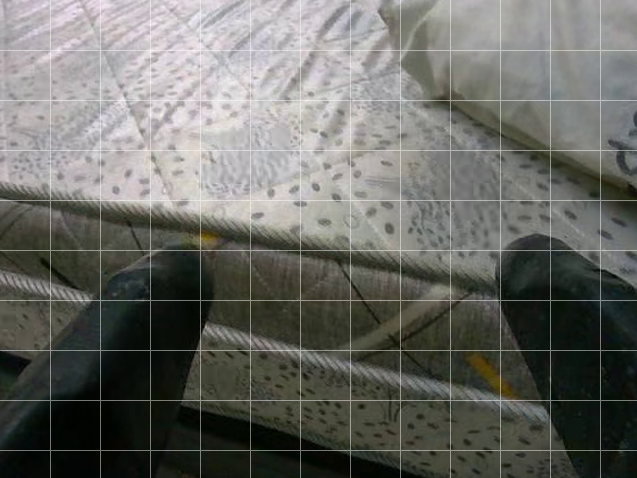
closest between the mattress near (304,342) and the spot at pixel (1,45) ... The mattress near (304,342).
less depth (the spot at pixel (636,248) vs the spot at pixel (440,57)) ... The spot at pixel (636,248).
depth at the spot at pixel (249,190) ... 31 cm.
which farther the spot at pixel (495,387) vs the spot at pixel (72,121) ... The spot at pixel (72,121).
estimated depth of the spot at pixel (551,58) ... 26 cm.
